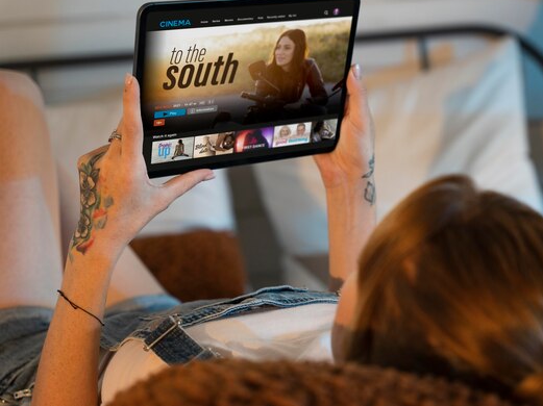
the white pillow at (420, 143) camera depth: 2.3 m
